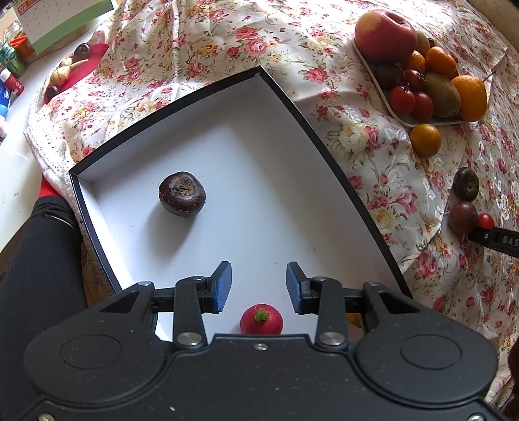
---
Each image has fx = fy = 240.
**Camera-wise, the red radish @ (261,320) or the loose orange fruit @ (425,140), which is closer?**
The red radish

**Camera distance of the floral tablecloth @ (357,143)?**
8.1 in

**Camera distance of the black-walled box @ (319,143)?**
7.9 in

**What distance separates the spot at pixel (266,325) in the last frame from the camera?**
6.8 in

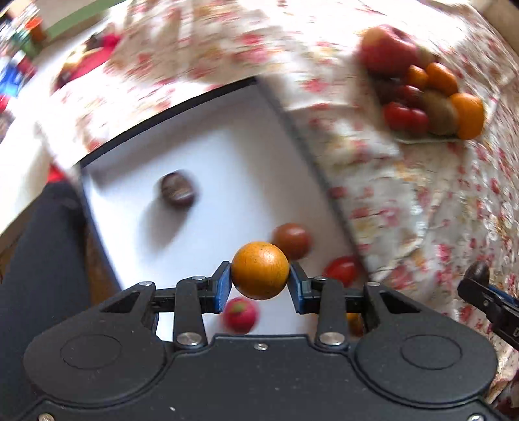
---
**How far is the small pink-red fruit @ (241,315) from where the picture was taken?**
7.7 in

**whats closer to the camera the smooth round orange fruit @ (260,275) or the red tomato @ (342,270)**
The smooth round orange fruit

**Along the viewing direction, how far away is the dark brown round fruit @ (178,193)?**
8.2 in

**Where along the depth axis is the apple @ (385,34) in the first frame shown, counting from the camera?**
7.1 in

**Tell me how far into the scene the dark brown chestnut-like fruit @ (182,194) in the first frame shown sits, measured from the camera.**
7.4 in

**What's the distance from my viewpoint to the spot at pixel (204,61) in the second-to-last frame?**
10.2 in

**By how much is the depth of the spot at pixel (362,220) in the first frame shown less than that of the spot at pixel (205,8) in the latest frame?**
2.7 in

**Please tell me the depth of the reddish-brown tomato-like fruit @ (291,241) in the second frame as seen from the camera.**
8.4 in

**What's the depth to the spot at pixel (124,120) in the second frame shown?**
9.7 in

